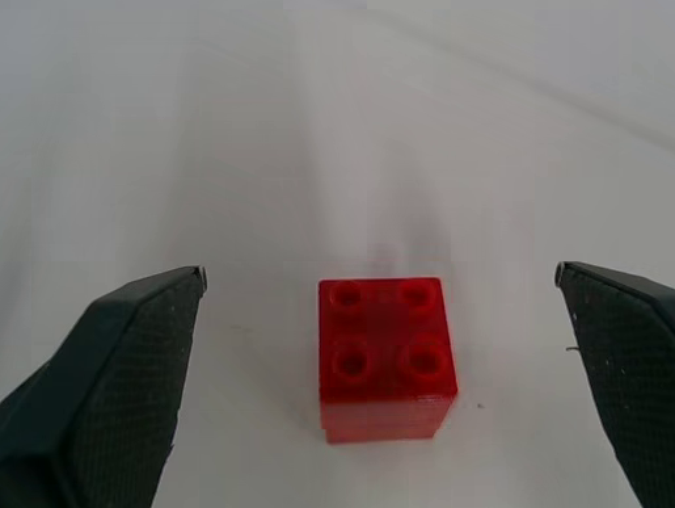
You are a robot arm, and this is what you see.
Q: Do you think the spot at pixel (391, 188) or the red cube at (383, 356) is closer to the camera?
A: the red cube at (383, 356)
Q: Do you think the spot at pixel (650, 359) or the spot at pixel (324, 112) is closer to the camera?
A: the spot at pixel (650, 359)
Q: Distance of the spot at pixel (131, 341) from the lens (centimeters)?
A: 7.1 cm
